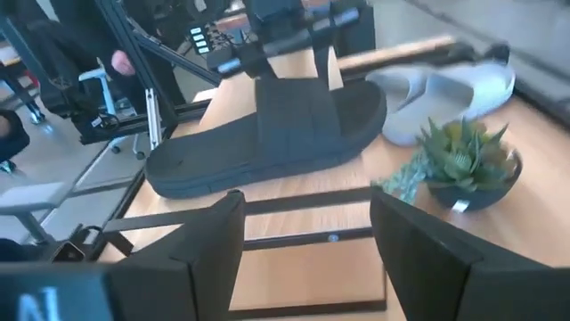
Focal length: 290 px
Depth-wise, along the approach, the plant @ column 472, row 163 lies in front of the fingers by 18.4 centimetres.
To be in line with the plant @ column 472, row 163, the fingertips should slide 18.1 centimetres right.
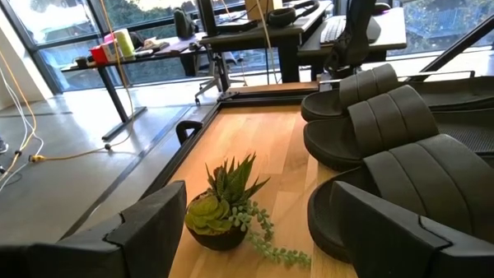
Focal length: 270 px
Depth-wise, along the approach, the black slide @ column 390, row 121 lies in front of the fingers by 15.3 centimetres.
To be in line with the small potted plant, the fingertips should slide 2.6 centimetres left.
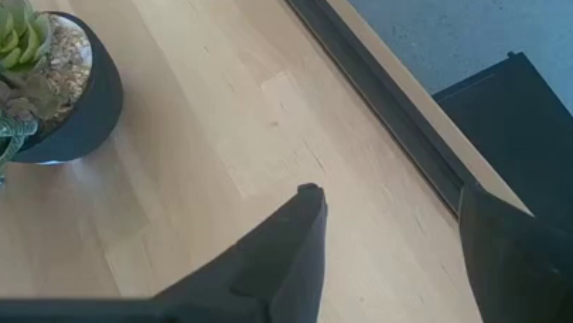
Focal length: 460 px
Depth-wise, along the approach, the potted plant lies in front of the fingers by 14.3 centimetres.
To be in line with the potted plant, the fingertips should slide 18.9 centimetres left.
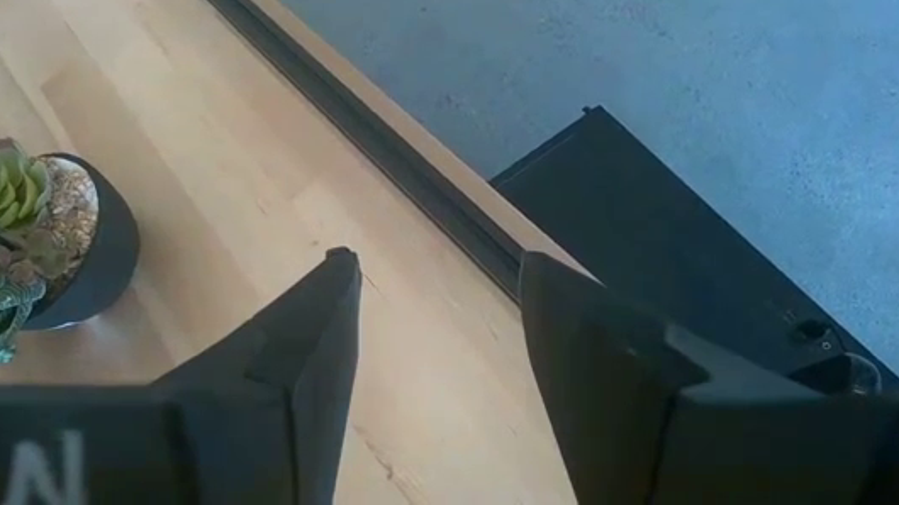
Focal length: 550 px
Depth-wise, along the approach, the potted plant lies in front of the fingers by 13.9 centimetres.
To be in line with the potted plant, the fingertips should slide 18.7 centimetres left.
